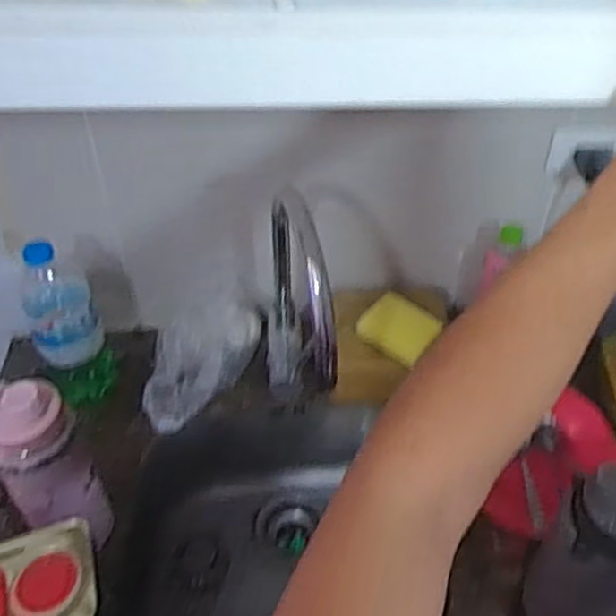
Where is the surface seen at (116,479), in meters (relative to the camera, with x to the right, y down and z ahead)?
(-0.239, 0.211, 0.951)

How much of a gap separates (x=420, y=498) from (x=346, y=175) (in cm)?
56.9

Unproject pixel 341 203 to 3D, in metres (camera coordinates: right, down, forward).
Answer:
(0.045, -0.140, 0.884)

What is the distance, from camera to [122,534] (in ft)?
2.845

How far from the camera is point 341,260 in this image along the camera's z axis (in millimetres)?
917

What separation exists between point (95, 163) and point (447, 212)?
0.465m

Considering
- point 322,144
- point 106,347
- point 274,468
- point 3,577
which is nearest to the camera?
point 3,577

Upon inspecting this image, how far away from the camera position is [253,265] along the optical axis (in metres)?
0.968

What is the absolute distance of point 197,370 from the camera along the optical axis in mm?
913

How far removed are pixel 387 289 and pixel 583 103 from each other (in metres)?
0.542

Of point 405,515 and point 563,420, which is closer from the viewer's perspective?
point 405,515

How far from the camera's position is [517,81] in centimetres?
42.6

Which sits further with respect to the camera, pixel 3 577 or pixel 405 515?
pixel 3 577

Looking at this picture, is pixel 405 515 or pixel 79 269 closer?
pixel 405 515

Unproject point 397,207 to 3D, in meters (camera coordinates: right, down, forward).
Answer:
(0.125, -0.141, 0.920)

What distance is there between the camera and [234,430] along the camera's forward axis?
3.223 feet

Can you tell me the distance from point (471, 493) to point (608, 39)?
11.72 inches

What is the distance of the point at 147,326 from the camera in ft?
3.313

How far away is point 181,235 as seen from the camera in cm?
94.4

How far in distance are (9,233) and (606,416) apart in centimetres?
79.3

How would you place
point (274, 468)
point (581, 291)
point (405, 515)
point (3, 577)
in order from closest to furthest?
point (405, 515) < point (581, 291) < point (3, 577) < point (274, 468)

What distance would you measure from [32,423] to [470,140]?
62.3 cm

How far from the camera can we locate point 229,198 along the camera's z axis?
0.889 m
